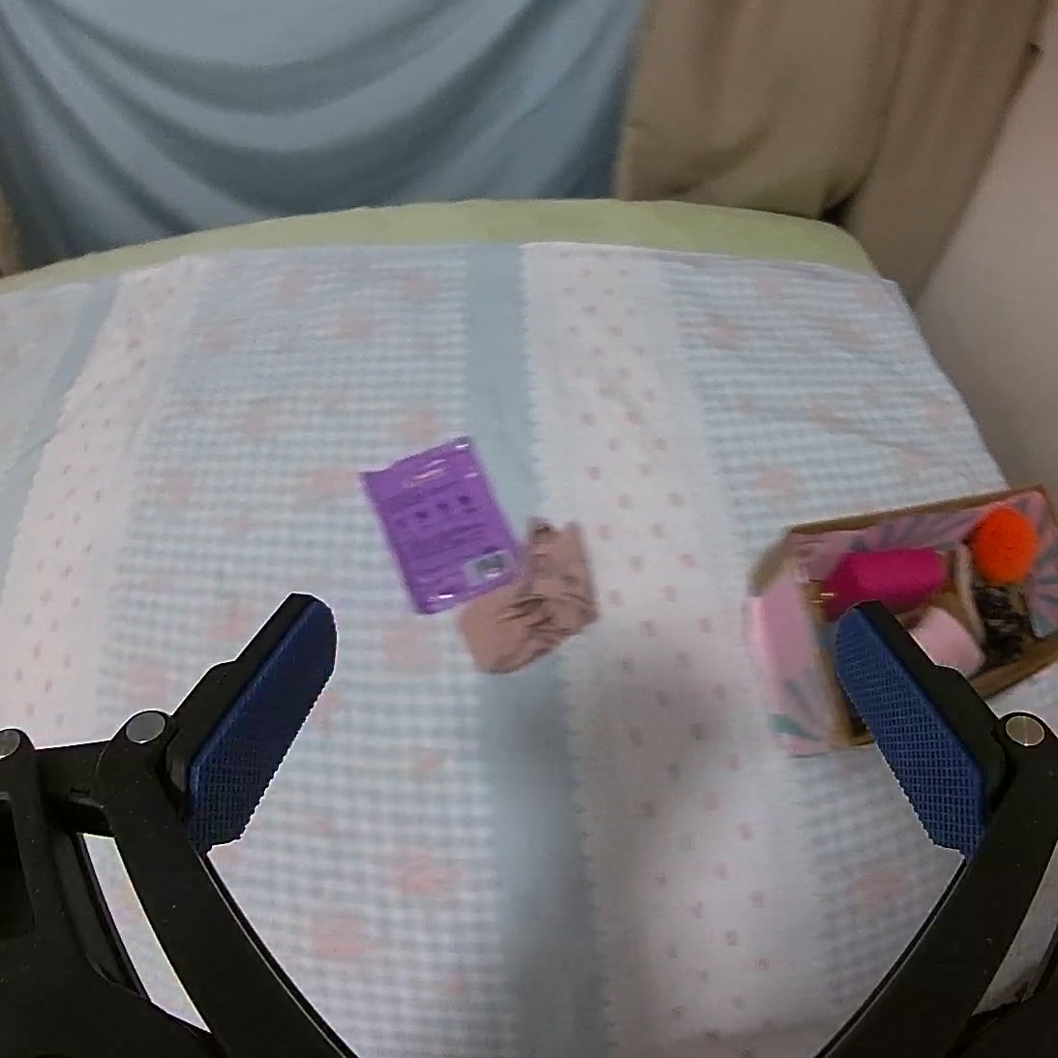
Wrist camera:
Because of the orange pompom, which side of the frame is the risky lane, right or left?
right
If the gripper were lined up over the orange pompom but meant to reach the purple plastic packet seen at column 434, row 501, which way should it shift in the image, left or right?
left
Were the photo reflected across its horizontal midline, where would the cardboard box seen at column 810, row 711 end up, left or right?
right
